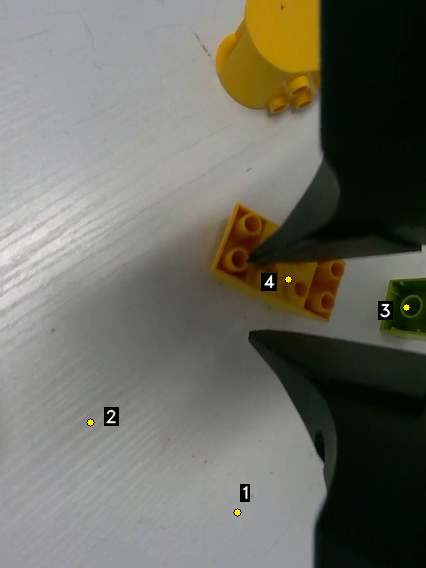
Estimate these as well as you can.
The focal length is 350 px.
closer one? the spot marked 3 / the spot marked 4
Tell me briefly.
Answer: The spot marked 4 is closer to the camera.
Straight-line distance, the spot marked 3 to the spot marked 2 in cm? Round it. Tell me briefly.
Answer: Best guess: 17 cm.
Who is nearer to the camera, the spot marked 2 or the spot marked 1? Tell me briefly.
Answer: the spot marked 2
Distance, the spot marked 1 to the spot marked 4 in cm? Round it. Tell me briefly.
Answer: Estimated: 11 cm.
